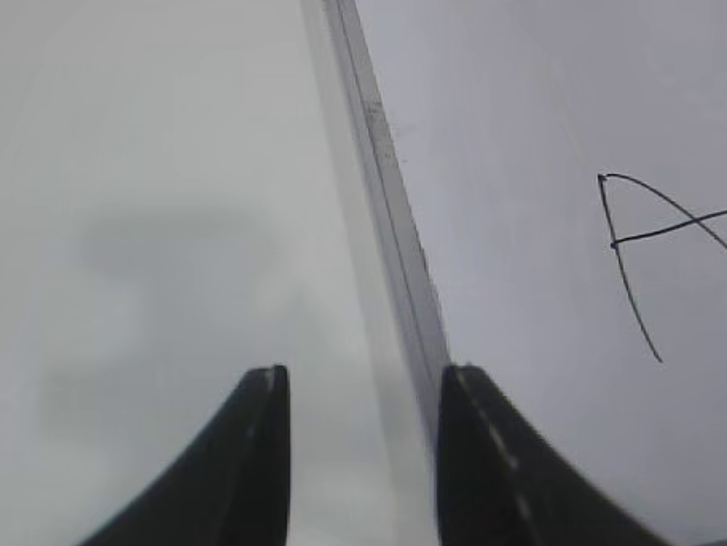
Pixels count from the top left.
From this vantage point, how far off is the tabletop at pixel (93,179)?
44.4 centimeters
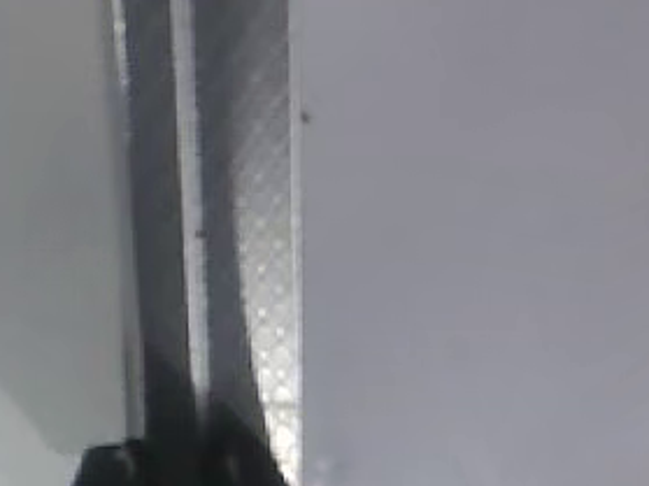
From this vantage point, how far off is the frame rail at pixel (229,59)?
12.2 centimeters
